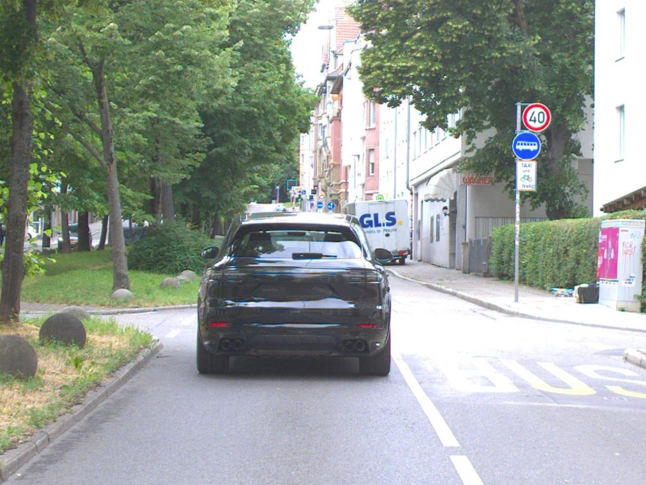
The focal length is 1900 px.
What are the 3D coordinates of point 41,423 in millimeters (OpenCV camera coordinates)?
(-1985, 1264, 13456)

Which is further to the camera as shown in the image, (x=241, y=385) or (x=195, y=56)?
(x=195, y=56)

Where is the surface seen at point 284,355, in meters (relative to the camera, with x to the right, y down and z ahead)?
(-0.37, 1.08, 18.40)

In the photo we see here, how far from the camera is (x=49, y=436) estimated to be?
13098 mm

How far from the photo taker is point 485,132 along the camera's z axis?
60969mm

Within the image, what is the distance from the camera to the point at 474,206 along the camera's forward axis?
70511 millimetres

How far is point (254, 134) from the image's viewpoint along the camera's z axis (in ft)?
218

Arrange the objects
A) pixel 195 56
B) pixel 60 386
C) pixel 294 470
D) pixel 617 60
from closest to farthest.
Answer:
1. pixel 294 470
2. pixel 60 386
3. pixel 195 56
4. pixel 617 60

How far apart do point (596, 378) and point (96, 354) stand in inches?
211

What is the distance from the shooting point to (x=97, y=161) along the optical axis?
46.5 metres

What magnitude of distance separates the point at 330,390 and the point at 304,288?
110 centimetres

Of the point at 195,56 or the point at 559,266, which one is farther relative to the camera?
the point at 559,266

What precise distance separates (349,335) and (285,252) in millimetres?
1001

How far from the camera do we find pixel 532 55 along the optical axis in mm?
59396

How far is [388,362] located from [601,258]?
953 inches

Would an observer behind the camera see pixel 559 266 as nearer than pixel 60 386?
No

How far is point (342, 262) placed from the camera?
723 inches

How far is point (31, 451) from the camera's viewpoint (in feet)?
40.1

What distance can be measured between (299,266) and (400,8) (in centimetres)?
4162

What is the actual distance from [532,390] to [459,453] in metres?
5.69

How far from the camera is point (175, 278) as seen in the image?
42.8 m

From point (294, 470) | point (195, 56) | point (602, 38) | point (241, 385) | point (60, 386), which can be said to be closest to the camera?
point (294, 470)

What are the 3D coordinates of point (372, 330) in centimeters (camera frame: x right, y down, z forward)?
(46, 82, 1789)
